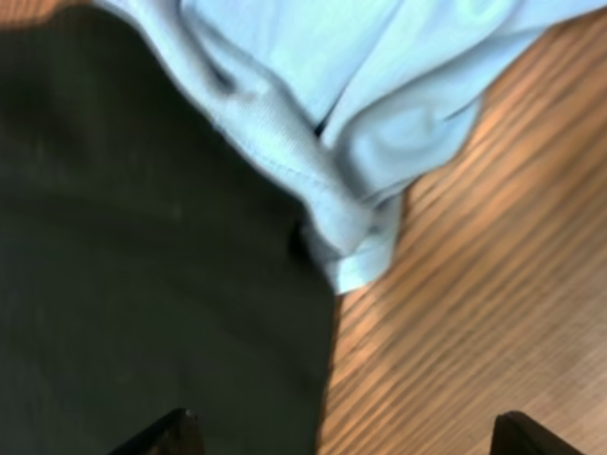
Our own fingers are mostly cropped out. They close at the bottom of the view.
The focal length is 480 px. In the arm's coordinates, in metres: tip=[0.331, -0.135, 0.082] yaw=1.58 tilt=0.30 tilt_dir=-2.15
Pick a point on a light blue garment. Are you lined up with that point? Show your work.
Light blue garment: pixel (341, 94)
Spot straight below the gripper: (406, 292)
Gap right in the picture: about -0.020 m
Gap up in the picture: about 0.071 m
Picture right, in the arm's axes = (cos(yaw), sin(yaw)) = (cos(1.58), sin(1.58)) = (-0.009, 1.000)
Picture up, in the arm's axes = (-sin(yaw), cos(yaw)) = (-1.000, -0.009)
Move = gap right * picture right + gap up * picture up = -0.020 * (-0.009, 1.000) + 0.071 * (-1.000, -0.009) = (-0.071, -0.021) m
Target = tip + move = (0.331, -0.135) + (-0.071, -0.021) = (0.260, -0.156) m
Distance to move = sqrt((-0.071)^2 + (-0.021)^2) = 0.074 m
Lined up (within 0.02 m)? 0.074 >= 0.02, so no
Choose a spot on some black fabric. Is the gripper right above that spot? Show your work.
Black fabric: pixel (104, 297)
Spot straight below the gripper: (406, 292)
Gap right in the picture: about -0.140 m
Gap up in the picture: about -0.016 m
Picture right, in the arm's axes = (cos(yaw), sin(yaw)) = (cos(1.58), sin(1.58)) = (-0.009, 1.000)
Picture up, in the arm's axes = (-sin(yaw), cos(yaw)) = (-1.000, -0.009)
Move = gap right * picture right + gap up * picture up = -0.140 * (-0.009, 1.000) + (-0.016) * (-1.000, -0.009) = (0.017, -0.140) m
Target = tip + move = (0.331, -0.135) + (0.017, -0.140) = (0.348, -0.275) m
Distance to move = sqrt(0.017^2 + (-0.140)^2) = 0.141 m
Lined up (within 0.02 m)? 0.141 >= 0.02, so no
